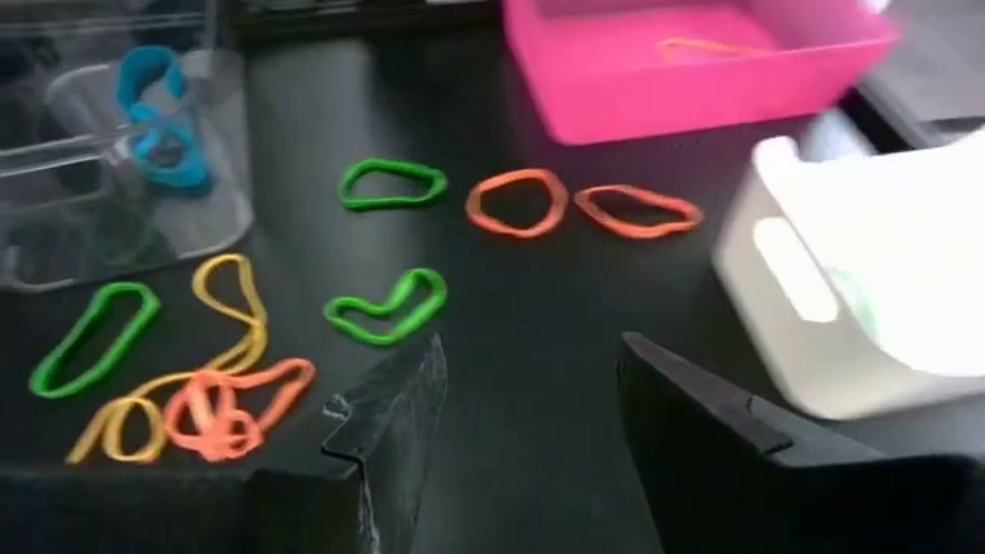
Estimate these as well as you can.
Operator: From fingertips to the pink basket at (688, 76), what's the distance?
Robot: Close to 29.8 centimetres.
